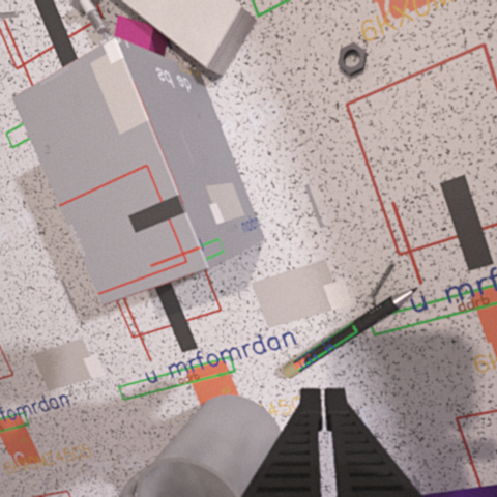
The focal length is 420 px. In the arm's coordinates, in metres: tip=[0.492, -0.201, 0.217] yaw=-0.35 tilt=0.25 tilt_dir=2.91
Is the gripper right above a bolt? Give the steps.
Bolt: pixel (380, 284)
Going straight down, the gripper lands at: (366, 284)
Error right in the image ≈ 0.010 m
Error up in the image ≈ 0.002 m
Image right, in the arm's axes = (cos(yaw), sin(yaw)) = (cos(-0.35), sin(-0.35)) = (0.939, -0.343)
Image up, in the arm's axes = (-sin(yaw), cos(yaw)) = (0.343, 0.939)
Move = error right × image right + error up × image up = 0.010 × (0.939, -0.343) + 0.002 × (0.343, 0.939) = (0.010, -0.002) m
Goal = tip + move = (0.492, -0.201) + (0.010, -0.002) = (0.502, -0.203) m
Length of the move = √(0.010² + (-0.002)²) = 0.010 m
Lined up (within 0.02 m)? 0.010 < 0.02, so yes
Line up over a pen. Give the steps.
Pen: pixel (347, 333)
Going straight down, the gripper lands at: (366, 284)
Error right in the image ≈ -0.011 m
Error up in the image ≈ -0.034 m
Image right, in the arm's axes = (cos(yaw), sin(yaw)) = (cos(-0.35), sin(-0.35)) = (0.939, -0.343)
Image up, in the arm's axes = (-sin(yaw), cos(yaw)) = (0.343, 0.939)
Move = error right × image right + error up × image up = -0.011 × (0.939, -0.343) + (-0.034) × (0.343, 0.939) = (-0.022, -0.028) m
Goal = tip + move = (0.492, -0.201) + (-0.022, -0.028) = (0.470, -0.229) m
Length of the move = √((-0.022)² + (-0.028)²) = 0.036 m
Lined up before the move (within 0.02 m)? 0.036 ≥ 0.02, so no
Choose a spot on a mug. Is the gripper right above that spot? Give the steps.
Mug: pixel (213, 445)
Going straight down, the gripper lands at: (366, 284)
Error right in the image ≈ -0.093 m
Error up in the image ≈ -0.101 m
Image right, in the arm's axes = (cos(yaw), sin(yaw)) = (cos(-0.35), sin(-0.35)) = (0.939, -0.343)
Image up, in the arm's axes = (-sin(yaw), cos(yaw)) = (0.343, 0.939)
Move = error right × image right + error up × image up = -0.093 × (0.939, -0.343) + (-0.101) × (0.343, 0.939) = (-0.122, -0.063) m
Goal = tip + move = (0.492, -0.201) + (-0.122, -0.063) = (0.370, -0.264) m
Length of the move = √((-0.122)² + (-0.063)²) = 0.137 m
Lined up (within 0.02 m)? 0.137 ≥ 0.02, so no
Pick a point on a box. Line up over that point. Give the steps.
Box: pixel (138, 168)
Going straight down, the gripper lands at: (366, 284)
Error right in the image ≈ -0.110 m
Error up in the image ≈ 0.081 m
Image right, in the arm's axes = (cos(yaw), sin(yaw)) = (cos(-0.35), sin(-0.35)) = (0.939, -0.343)
Image up, in the arm's axes = (-sin(yaw), cos(yaw)) = (0.343, 0.939)
Move = error right × image right + error up × image up = -0.110 × (0.939, -0.343) + 0.081 × (0.343, 0.939) = (-0.076, 0.114) m
Goal = tip + move = (0.492, -0.201) + (-0.076, 0.114) = (0.416, -0.087) m
Length of the move = √((-0.076)² + 0.114²) = 0.137 m
Lined up before the move (within 0.02 m)? 0.137 ≥ 0.02, so no
